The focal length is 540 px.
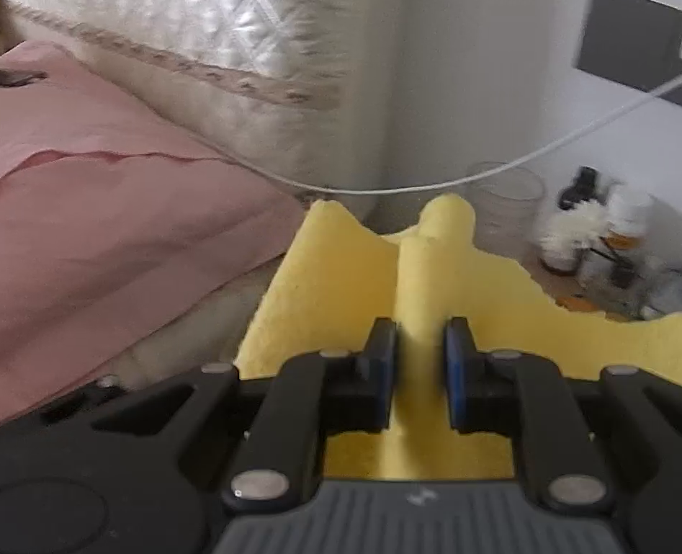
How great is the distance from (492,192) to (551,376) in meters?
0.468

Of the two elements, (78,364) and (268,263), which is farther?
(268,263)

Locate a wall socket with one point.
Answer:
(673,53)

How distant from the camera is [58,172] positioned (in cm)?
39.3

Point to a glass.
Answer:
(508, 194)

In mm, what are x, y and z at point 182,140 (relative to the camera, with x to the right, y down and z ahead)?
(-164, -134, 519)

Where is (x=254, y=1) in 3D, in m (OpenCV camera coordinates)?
(-0.096, -0.273, 0.490)

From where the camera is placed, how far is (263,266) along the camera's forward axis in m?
0.537

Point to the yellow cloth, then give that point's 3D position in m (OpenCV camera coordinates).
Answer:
[360, 287], at (0.005, 0.003, 0.138)

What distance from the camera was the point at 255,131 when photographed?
557 mm

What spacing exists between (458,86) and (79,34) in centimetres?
56.1

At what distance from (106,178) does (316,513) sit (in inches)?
16.81

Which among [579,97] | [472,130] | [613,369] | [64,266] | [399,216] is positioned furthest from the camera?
[399,216]

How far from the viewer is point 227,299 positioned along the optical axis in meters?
0.501

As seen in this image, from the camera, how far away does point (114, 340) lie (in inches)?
16.22

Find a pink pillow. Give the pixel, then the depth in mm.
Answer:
(57, 215), 384 mm

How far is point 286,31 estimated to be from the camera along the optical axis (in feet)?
1.606

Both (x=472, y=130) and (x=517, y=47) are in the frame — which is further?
(x=472, y=130)

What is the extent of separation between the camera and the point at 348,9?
47.5 centimetres

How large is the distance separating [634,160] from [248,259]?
0.391m

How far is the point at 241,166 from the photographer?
1.814 feet
